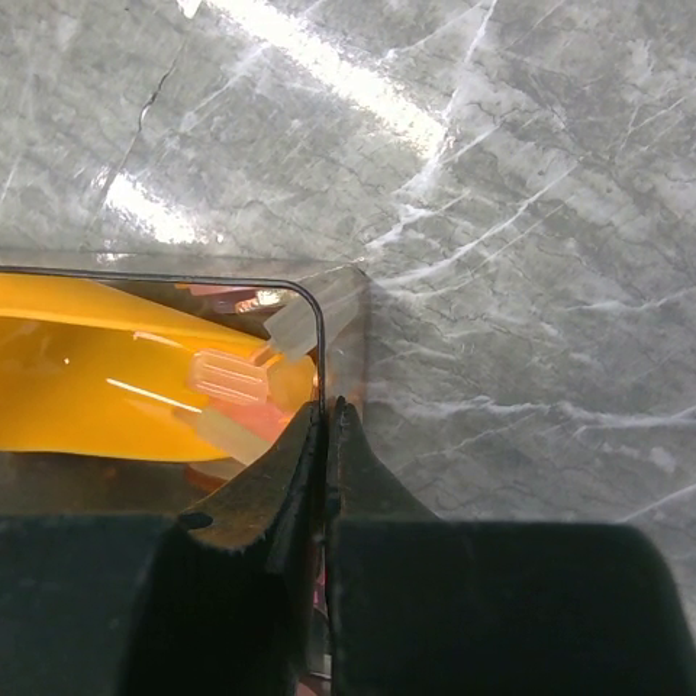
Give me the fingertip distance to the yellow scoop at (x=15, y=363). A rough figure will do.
roughly 4 inches

